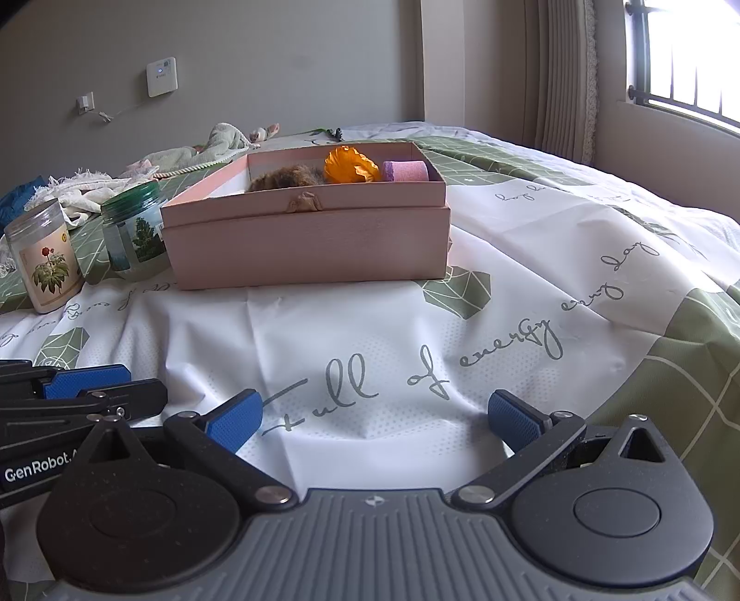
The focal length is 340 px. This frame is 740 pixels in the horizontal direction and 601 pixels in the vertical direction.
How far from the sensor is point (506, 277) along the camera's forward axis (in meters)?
0.213

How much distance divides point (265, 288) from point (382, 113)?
147.2 centimetres

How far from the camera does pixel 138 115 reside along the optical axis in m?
1.032

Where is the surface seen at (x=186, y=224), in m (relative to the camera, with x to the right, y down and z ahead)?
(-0.127, -0.059, 0.202)

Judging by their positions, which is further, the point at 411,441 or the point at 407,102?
the point at 407,102

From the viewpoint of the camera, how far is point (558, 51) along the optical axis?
1142 mm

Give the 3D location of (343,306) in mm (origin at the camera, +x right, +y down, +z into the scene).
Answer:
(-18, -3, 195)

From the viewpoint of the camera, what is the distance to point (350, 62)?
1219 millimetres

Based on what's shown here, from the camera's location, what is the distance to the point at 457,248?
253 mm

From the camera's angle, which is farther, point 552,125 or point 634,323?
point 552,125

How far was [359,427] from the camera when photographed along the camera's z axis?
13.6 cm

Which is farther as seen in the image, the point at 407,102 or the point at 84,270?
the point at 407,102

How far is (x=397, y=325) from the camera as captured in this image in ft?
0.590

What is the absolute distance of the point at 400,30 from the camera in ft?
3.857

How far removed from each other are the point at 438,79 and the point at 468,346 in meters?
1.569

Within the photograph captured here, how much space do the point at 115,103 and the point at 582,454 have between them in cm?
173.8

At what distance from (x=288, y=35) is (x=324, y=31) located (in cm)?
15.7

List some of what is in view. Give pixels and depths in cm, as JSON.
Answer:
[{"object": "pink box", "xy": [305, 240], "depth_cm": 21.1}, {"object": "orange flower", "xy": [349, 166], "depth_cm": 23.6}, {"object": "pink roll", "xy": [407, 172], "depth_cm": 22.5}]
